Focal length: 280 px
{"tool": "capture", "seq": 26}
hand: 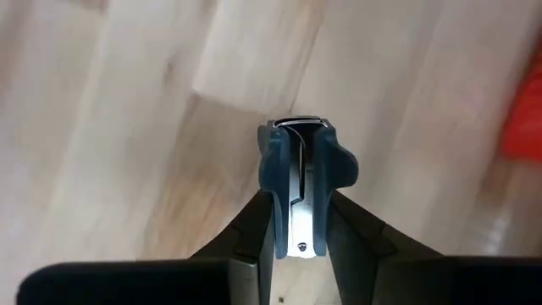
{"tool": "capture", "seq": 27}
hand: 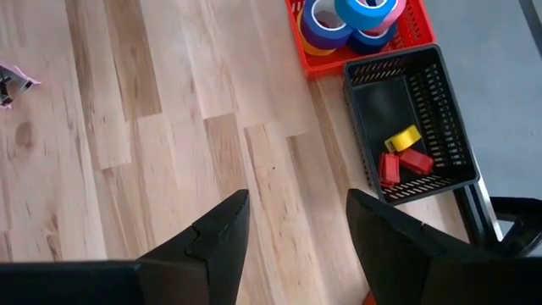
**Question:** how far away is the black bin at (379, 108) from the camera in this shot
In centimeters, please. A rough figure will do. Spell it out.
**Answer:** Thirty-four centimetres.

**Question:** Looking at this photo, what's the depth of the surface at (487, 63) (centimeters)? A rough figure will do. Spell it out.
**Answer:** One hundred thirty-four centimetres.

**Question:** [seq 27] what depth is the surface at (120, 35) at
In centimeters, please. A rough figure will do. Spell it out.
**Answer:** Thirty-three centimetres.

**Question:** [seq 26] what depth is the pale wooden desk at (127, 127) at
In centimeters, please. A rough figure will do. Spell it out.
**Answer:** Twelve centimetres.

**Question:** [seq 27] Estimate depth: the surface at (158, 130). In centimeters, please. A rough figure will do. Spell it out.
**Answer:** Thirty-two centimetres.

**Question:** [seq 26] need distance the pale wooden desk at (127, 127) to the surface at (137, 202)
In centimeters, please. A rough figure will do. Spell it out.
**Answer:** Three centimetres.

